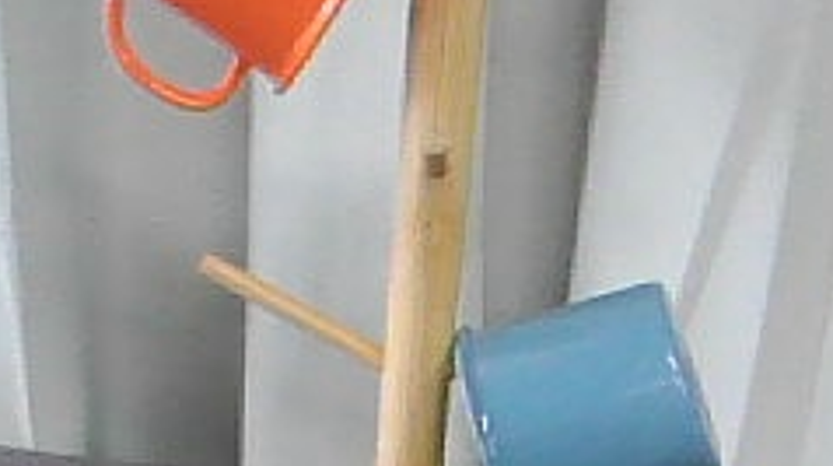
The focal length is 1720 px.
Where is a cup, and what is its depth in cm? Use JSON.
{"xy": [586, 408], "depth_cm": 52.5}
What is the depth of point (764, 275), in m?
0.671
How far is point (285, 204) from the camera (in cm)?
68.8
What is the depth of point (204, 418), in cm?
76.1
